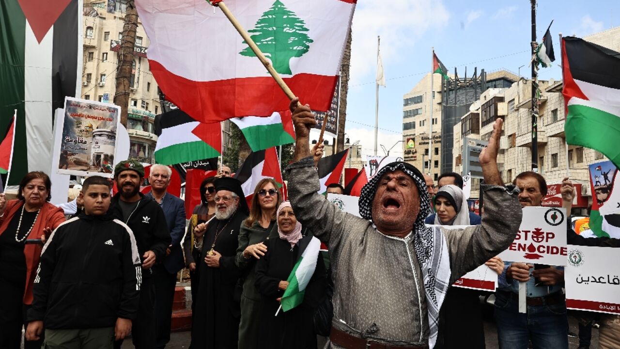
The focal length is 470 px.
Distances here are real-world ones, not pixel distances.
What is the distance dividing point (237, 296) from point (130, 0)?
7.54m

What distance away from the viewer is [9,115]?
4.84 metres

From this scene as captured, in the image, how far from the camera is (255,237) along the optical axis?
4602 mm

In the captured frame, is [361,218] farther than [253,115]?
No

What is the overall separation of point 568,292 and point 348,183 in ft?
19.9

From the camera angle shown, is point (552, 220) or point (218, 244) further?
point (218, 244)

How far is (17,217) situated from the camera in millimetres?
4254

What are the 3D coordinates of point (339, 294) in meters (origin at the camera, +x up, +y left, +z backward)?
(-0.61, -0.15, -2.38)

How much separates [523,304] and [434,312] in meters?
1.42

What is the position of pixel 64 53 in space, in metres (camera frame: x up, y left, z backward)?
(1.35, 2.75, -5.23)

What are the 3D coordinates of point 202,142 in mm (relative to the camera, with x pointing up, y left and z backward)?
(500, 1665, -7250)

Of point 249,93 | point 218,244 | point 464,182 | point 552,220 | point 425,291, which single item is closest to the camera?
point 425,291

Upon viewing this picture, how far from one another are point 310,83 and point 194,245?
240cm

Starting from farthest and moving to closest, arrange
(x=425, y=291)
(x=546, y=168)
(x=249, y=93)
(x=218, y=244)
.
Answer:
1. (x=546, y=168)
2. (x=218, y=244)
3. (x=249, y=93)
4. (x=425, y=291)

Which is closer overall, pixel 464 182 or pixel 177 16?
pixel 177 16

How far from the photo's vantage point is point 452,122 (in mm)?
74125

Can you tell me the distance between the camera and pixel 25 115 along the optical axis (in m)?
5.03

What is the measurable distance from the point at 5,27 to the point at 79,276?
3.02 meters

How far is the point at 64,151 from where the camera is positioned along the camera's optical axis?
16.7 feet

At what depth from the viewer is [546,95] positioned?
31844 millimetres

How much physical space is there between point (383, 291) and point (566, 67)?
3.91 m

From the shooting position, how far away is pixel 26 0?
5008mm

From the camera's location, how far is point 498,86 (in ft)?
249
